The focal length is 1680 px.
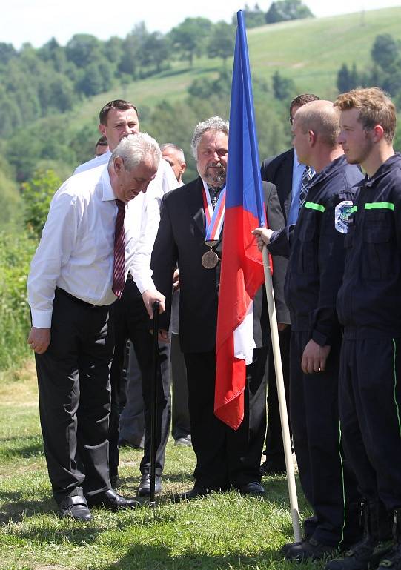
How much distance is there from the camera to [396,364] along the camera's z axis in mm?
7471

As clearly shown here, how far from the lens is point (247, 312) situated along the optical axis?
9.88 m

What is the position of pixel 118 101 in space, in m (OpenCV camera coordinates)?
(-0.62, -1.40, 12.74)

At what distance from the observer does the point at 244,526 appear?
9487 mm

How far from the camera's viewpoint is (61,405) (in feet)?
34.5

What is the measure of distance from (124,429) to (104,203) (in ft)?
15.0

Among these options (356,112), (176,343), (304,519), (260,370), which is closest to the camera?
(356,112)

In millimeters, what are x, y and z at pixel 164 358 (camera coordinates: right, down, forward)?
(-248, 512, 11698)

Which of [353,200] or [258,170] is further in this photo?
[258,170]

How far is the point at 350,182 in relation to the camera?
27.3ft

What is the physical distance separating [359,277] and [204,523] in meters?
2.53

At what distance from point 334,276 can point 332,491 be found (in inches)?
44.5

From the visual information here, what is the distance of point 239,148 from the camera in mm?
9574

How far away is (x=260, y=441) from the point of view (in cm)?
1139

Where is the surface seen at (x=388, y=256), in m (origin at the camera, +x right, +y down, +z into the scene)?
(0.84, -0.13, 7.49)

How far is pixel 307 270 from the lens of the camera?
8.40 metres

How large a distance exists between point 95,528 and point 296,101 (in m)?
3.99

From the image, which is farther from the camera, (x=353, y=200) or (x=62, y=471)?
(x=62, y=471)

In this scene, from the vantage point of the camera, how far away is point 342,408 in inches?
312

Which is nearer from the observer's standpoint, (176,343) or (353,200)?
(353,200)

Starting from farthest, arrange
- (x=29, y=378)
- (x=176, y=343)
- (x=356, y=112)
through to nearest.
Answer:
(x=29, y=378)
(x=176, y=343)
(x=356, y=112)

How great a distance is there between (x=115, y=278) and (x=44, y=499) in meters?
1.99

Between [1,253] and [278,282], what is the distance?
877 inches
